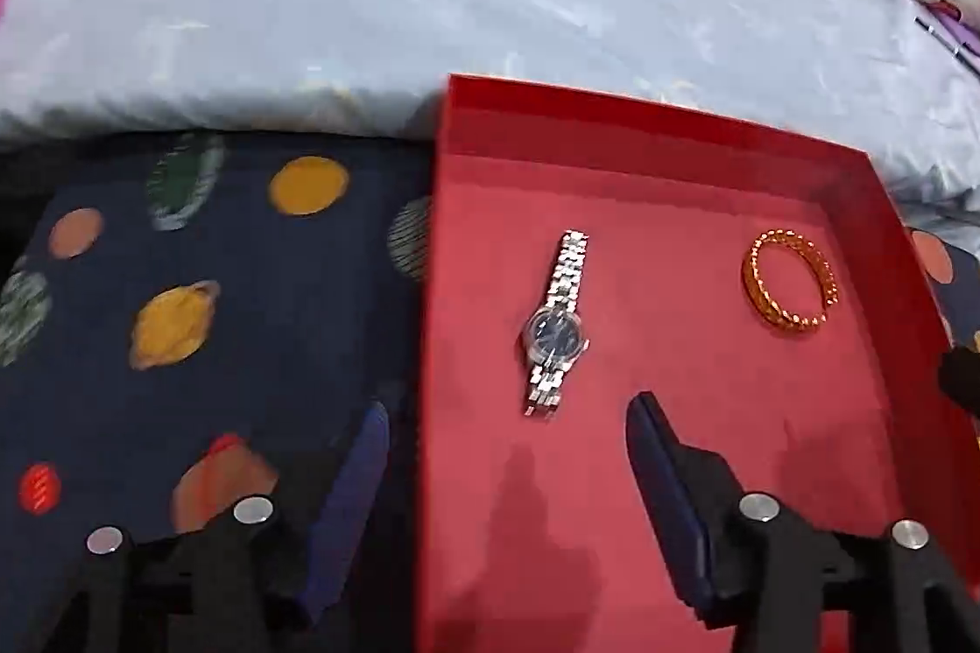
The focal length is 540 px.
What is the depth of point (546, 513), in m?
0.176
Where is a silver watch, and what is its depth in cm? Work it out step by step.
Pixel: (554, 340)
Edge pixels: (532, 314), (585, 337)
Apparent size = sqrt((585 - 532)**2 + (337 - 314)**2) = 58 px
True size ~ 2.3 cm
Distance from the camera = focal length * true size / apparent size = 540 * 2.3 / 58 = 21.4 cm
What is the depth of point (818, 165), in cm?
26.6
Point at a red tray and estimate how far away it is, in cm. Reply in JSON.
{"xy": [554, 625], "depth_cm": 15.4}
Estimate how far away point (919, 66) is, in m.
0.419
